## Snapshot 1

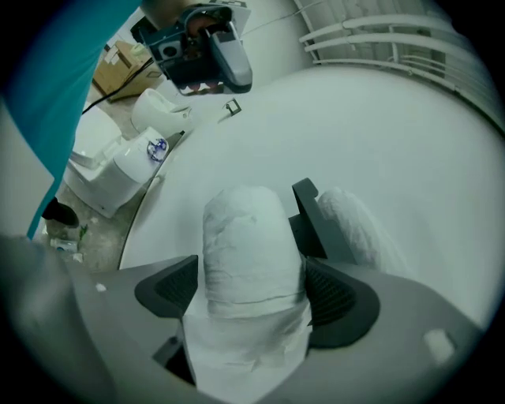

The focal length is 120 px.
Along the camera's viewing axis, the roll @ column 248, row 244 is 2.8 in out.
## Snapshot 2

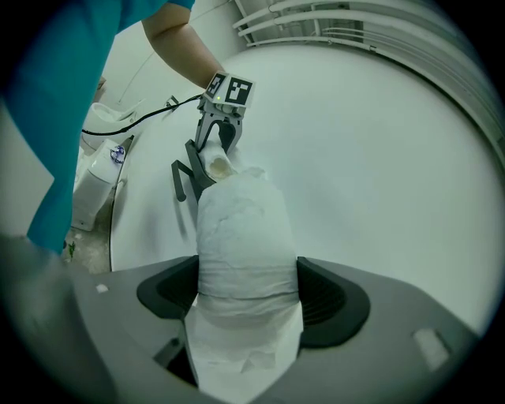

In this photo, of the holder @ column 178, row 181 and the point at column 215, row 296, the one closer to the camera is the point at column 215, row 296.
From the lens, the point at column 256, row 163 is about 11.6 in away.
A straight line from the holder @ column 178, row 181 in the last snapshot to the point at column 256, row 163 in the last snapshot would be 7.6 in long.
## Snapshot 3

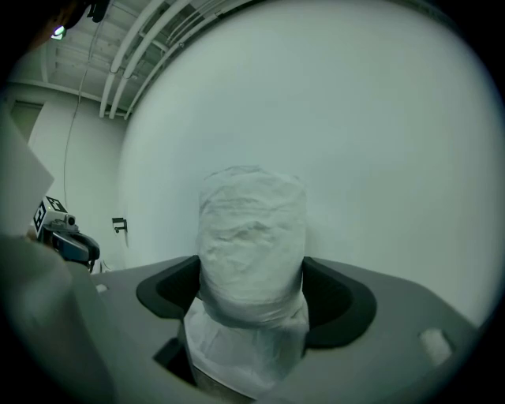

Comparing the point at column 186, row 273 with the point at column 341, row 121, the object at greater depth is the point at column 341, row 121.
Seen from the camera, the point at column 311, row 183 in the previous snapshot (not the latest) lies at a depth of 9.0 in.
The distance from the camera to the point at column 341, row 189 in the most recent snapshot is 5.2 in.
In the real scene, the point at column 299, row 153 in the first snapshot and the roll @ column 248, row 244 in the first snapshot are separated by 11.3 in, point to point.
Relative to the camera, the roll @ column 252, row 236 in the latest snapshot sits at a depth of 2.7 in.
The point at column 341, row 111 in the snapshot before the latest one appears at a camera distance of 9.9 in.
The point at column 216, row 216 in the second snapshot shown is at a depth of 4.2 in.
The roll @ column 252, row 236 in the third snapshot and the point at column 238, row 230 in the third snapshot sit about 0.4 in from each other.
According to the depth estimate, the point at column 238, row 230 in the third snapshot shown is 2.7 in from the camera.
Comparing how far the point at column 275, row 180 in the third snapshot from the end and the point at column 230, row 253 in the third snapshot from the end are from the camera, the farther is the point at column 275, row 180 in the third snapshot from the end.
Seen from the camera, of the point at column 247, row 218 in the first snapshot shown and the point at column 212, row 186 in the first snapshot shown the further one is the point at column 212, row 186 in the first snapshot shown.
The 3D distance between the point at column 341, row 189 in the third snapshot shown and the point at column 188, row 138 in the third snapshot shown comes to 14.0 in.
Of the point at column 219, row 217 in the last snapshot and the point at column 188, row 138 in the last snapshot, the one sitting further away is the point at column 188, row 138 in the last snapshot.
